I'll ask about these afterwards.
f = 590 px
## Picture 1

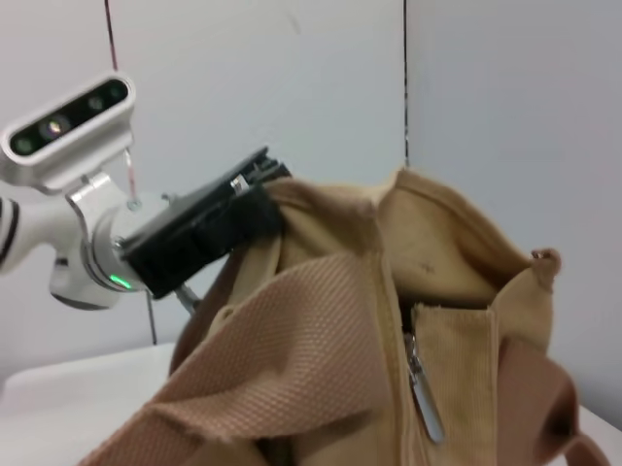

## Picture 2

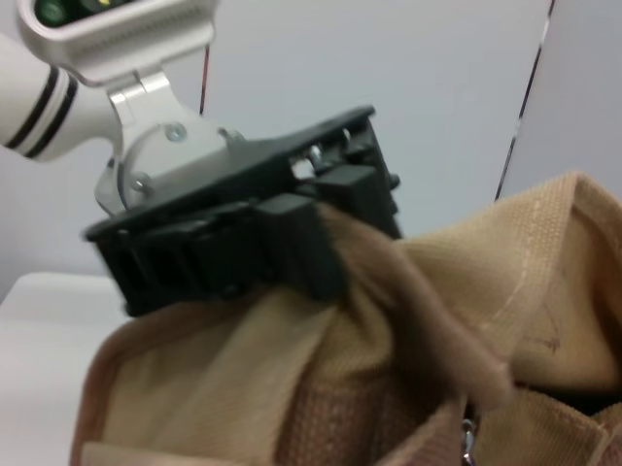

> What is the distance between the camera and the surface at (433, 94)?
approx. 75.7 centimeters
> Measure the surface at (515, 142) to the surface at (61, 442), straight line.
approx. 63.5 centimeters
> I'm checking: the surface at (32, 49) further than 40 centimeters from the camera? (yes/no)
no
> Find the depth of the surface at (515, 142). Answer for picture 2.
approx. 79.0 centimeters
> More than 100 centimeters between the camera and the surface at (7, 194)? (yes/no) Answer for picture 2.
no
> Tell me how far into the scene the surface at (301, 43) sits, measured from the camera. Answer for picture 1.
approx. 82.6 centimeters
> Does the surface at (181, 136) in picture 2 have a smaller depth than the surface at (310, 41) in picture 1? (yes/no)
yes
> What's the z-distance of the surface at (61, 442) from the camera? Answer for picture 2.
approx. 48.0 centimeters
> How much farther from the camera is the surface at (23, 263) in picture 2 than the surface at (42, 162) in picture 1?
37.5 centimeters
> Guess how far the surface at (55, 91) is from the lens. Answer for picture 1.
approx. 73.3 centimeters
